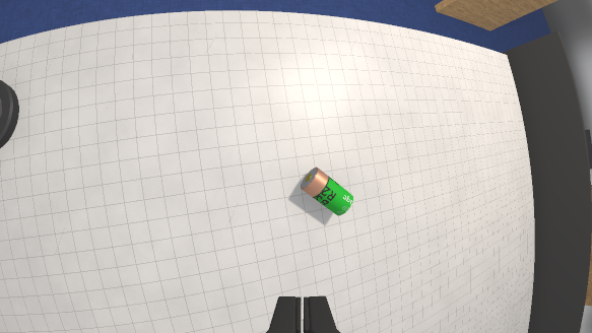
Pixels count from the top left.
range to the battery near x=327, y=191:
35.4 cm.
the point at x=88, y=134 depth (from camera):
28.4 cm.
the point at x=321, y=179 z-depth:
35.2 cm.
camera range to the point at x=319, y=284:
37.4 cm.
depth at the point at x=332, y=81:
40.9 cm.
the point at x=278, y=195 depth from viewpoint:
36.4 cm.
the point at x=210, y=262 z distance from camera:
32.5 cm.
depth to the point at x=200, y=109:
33.7 cm.
